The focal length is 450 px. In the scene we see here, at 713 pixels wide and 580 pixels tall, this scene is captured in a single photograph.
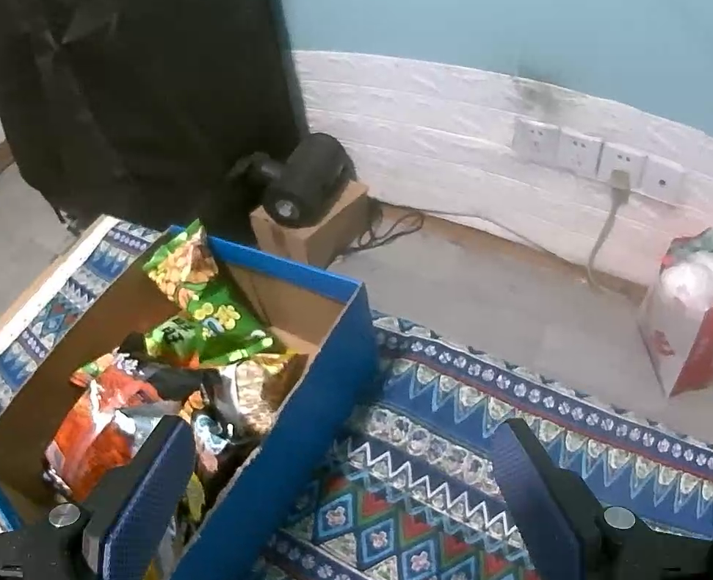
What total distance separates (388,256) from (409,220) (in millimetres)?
123

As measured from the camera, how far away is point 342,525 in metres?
0.304

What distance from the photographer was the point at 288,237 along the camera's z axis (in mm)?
975

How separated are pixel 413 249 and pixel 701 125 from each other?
2.244 feet

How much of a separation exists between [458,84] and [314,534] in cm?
78.4

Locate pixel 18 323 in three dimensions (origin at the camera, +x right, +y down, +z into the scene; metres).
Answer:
(-0.479, 0.042, 0.513)

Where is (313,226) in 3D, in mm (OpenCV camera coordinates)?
(-93, -138, 973)

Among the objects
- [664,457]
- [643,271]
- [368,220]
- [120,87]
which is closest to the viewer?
[664,457]

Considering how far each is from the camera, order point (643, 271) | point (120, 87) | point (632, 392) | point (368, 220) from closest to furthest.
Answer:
point (120, 87) < point (632, 392) < point (643, 271) < point (368, 220)

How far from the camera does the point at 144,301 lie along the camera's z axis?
41.6cm

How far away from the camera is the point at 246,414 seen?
314mm

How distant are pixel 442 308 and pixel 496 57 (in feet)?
1.673

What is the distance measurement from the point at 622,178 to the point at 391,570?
762 mm

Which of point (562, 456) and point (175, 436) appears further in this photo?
point (562, 456)

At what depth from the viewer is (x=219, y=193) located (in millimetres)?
918

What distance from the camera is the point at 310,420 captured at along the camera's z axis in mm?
305

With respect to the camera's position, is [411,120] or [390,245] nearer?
[411,120]

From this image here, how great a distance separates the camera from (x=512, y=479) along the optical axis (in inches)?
3.82

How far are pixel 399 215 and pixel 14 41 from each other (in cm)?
93.3

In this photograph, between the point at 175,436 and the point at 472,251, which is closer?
the point at 175,436

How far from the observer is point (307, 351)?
1.418 ft

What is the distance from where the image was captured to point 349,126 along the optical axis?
997 millimetres

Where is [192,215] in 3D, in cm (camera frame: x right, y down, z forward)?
(-33.5, -15.6, 88.1)
